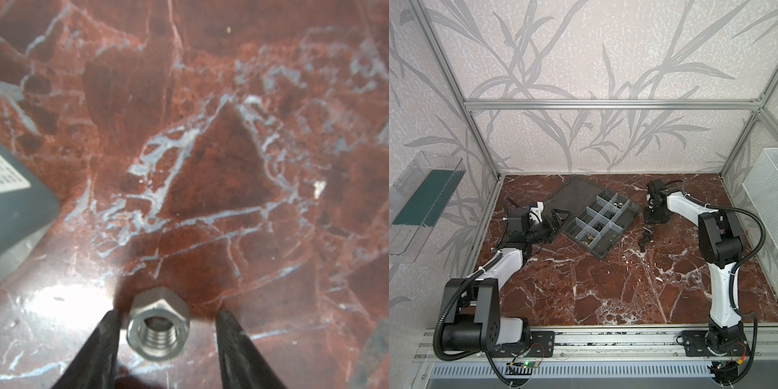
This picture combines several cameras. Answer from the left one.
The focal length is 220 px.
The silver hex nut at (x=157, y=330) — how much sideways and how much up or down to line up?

left by 0.2 cm, then down by 0.6 cm

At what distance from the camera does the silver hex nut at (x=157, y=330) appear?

9.7 cm

